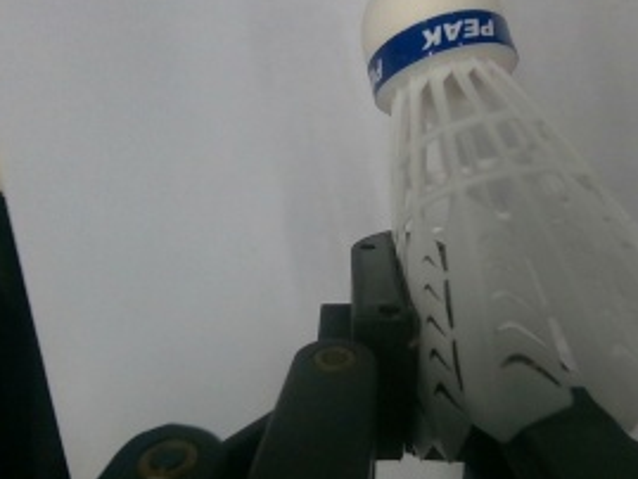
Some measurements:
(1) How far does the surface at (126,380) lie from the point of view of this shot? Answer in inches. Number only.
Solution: 6.7
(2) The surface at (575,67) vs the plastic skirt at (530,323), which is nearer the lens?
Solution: plastic skirt at (530,323)
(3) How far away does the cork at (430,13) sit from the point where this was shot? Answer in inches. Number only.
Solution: 2.7
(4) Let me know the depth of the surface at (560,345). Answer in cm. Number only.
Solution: 6.5
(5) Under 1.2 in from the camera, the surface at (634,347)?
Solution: no
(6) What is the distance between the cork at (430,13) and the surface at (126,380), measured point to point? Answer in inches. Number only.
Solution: 5.9
